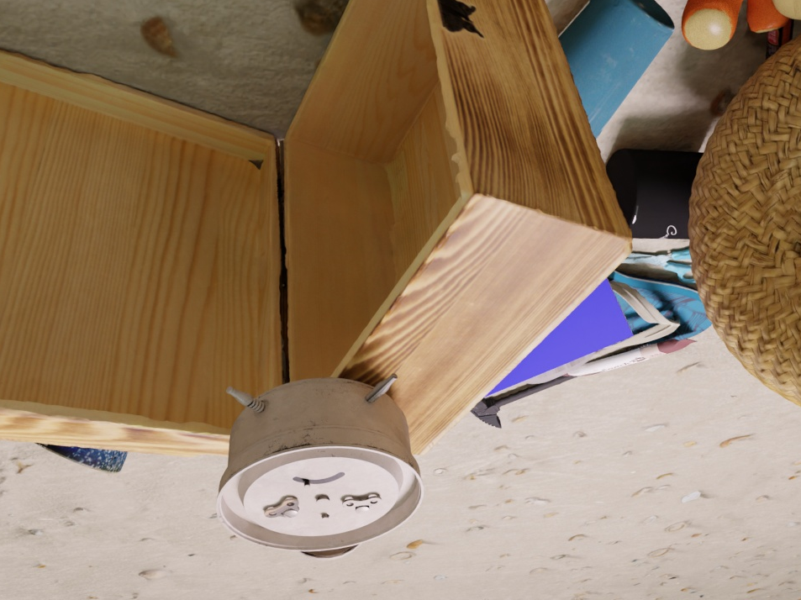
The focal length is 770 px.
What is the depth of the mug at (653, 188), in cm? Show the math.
Edge pixels: (605, 166), (697, 166)
Real span ≈ 8.4 cm
Apparent span = 697 - 605 = 92 px
Distance from the camera = focal length · real span / apparent span = 770 · 8.4 / 92 = 70.3 cm
